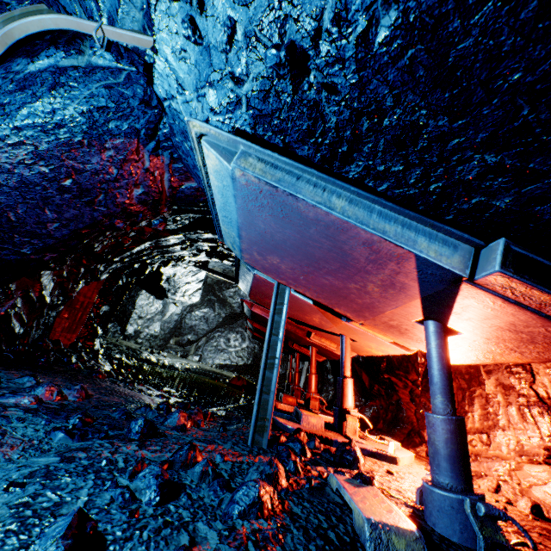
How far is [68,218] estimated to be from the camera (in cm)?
367

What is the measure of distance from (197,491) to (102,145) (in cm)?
357

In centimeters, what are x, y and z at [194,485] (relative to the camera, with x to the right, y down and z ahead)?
(-52, 134, 175)

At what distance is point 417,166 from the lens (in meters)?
1.45

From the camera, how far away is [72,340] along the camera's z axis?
6.61 m

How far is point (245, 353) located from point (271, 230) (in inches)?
644

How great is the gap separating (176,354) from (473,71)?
59.8ft

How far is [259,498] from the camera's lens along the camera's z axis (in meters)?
1.57

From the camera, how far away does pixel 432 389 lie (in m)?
2.14

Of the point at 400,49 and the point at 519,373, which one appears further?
the point at 519,373

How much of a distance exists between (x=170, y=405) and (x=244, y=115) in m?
3.77

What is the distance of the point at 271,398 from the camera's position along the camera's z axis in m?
2.94

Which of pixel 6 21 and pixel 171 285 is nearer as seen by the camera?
pixel 6 21

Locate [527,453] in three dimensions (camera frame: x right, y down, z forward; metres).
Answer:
(3.18, 2.24, 3.48)

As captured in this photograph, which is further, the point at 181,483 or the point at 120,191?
the point at 120,191

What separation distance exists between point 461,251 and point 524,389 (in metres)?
3.39

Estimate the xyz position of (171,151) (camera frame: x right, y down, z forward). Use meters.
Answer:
(-1.37, -1.63, 3.62)

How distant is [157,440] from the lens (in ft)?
7.87

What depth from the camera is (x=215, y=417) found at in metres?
3.80

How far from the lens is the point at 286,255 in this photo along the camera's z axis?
2461mm

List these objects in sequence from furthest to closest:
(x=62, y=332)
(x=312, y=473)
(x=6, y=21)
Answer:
(x=62, y=332) → (x=6, y=21) → (x=312, y=473)

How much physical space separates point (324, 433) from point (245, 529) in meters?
2.60

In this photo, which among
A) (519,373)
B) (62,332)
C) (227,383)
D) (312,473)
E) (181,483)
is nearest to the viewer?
(181,483)
